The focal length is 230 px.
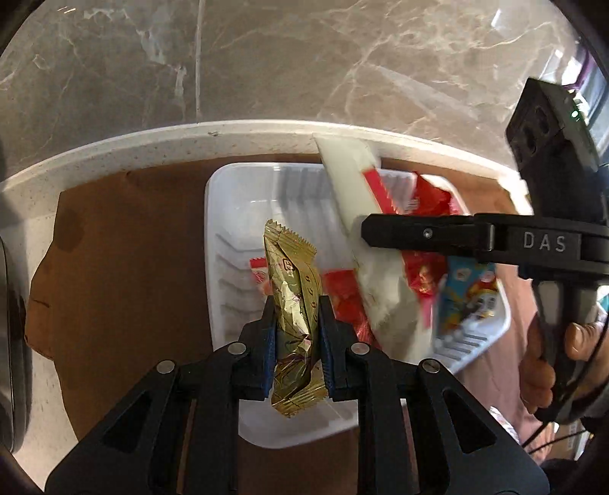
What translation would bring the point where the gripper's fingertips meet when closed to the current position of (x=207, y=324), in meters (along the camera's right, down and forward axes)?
(-0.057, 0.016, 0.005)

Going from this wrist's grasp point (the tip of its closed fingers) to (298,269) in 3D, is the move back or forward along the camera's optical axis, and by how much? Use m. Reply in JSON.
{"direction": "back", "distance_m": 0.024}

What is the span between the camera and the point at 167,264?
141 mm

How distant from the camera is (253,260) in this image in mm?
161

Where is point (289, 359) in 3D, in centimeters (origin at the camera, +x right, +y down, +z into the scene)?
(-0.3, 4.9, 9.3)

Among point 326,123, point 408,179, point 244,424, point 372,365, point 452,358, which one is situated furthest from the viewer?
point 408,179

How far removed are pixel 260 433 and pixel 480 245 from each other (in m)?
0.140

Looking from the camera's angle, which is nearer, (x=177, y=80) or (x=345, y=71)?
(x=177, y=80)

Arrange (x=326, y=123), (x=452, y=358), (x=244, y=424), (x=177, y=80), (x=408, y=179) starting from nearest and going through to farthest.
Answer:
(x=244, y=424) → (x=177, y=80) → (x=452, y=358) → (x=326, y=123) → (x=408, y=179)

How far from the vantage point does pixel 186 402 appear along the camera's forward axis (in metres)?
0.061

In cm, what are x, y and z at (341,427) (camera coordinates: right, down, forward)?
(2.6, 10.6, 10.3)

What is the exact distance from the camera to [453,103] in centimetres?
18.6

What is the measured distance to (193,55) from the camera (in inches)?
4.24

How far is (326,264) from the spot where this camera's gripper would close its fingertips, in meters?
0.061

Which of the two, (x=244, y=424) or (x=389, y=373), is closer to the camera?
(x=389, y=373)

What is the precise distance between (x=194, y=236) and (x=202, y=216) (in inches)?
0.65

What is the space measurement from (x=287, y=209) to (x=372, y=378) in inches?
6.26

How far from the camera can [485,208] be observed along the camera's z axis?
0.979ft

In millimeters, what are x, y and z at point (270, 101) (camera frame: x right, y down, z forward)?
(-22, -113, 161)

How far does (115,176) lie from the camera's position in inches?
5.83

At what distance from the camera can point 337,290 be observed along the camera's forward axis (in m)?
0.159

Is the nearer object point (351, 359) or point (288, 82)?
point (351, 359)

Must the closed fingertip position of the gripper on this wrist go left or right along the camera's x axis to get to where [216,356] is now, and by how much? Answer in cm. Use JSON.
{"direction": "left", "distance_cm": 2.7}

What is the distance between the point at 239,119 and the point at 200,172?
0.053m

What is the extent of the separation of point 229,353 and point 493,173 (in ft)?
1.573

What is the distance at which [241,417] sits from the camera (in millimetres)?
99

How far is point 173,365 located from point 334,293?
116mm
